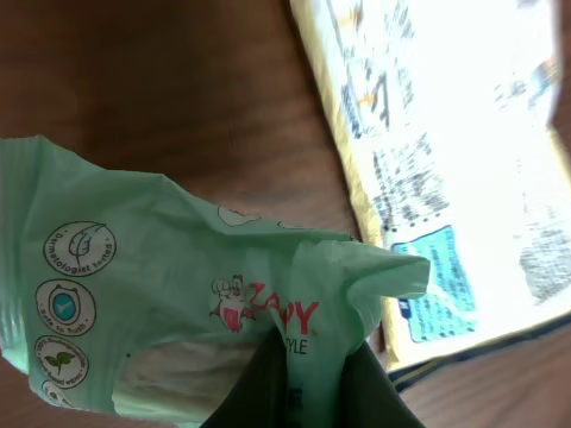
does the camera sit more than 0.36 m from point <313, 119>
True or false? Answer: false
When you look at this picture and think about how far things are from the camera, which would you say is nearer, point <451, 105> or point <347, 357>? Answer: point <347, 357>
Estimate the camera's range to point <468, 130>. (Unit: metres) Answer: 0.161 m
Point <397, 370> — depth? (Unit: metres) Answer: 0.206 m
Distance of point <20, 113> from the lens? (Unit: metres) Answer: 0.165 m
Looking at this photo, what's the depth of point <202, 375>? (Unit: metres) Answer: 0.086 m
